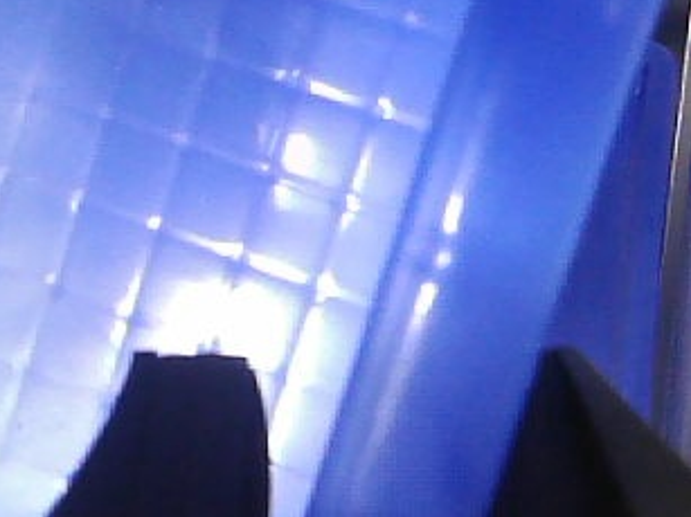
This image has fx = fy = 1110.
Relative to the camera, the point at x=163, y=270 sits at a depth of 269 millimetres.
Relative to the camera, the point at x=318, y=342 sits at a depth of 270 millimetres.
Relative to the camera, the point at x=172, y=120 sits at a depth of 267 millimetres.
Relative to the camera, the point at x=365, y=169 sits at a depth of 265 millimetres.
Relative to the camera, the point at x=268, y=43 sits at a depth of 263 millimetres.
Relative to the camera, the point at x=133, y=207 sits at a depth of 268 millimetres.
